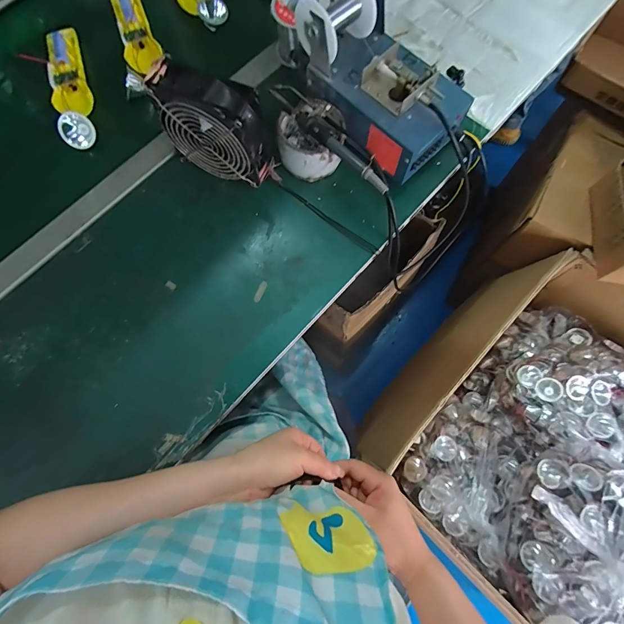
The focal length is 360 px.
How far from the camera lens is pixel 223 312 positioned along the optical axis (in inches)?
16.93

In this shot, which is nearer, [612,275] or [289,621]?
[289,621]

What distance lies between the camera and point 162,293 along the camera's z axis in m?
0.438

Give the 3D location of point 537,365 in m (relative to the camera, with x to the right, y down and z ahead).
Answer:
(0.450, 0.106, 0.712)

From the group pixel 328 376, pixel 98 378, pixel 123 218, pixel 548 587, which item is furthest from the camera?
pixel 328 376

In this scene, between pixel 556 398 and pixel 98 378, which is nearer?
pixel 98 378

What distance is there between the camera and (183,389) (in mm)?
408

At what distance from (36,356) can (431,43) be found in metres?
0.688

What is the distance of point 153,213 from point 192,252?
3.06 inches

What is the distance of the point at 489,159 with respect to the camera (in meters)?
1.317

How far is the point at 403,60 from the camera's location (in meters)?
0.445

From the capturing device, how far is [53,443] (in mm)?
390

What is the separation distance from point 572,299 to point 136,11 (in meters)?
0.972

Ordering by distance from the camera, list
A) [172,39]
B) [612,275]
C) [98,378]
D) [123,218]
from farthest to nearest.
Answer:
[172,39]
[612,275]
[123,218]
[98,378]

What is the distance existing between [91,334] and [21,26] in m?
0.604

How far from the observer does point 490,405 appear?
0.759 meters

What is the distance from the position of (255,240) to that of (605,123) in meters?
0.819

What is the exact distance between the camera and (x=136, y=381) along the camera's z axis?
0.410 m

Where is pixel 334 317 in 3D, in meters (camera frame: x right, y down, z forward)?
(0.041, 0.011, 0.667)

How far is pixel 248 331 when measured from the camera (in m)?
0.424

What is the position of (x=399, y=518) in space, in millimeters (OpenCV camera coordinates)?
(80, 188, 326)

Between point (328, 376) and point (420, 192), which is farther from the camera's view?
point (328, 376)

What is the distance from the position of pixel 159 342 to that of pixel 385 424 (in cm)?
45.6
